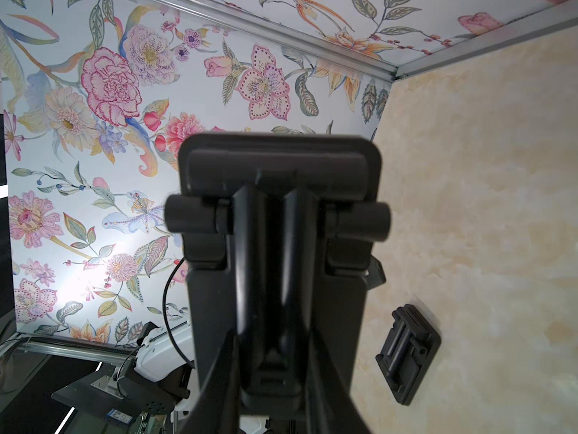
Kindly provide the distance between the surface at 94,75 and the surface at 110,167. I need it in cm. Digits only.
21.7
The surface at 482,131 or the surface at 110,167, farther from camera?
surface at 110,167
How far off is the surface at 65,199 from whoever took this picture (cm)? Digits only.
66.1
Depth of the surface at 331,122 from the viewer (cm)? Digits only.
67.6
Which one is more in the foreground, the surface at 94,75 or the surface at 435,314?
surface at 435,314
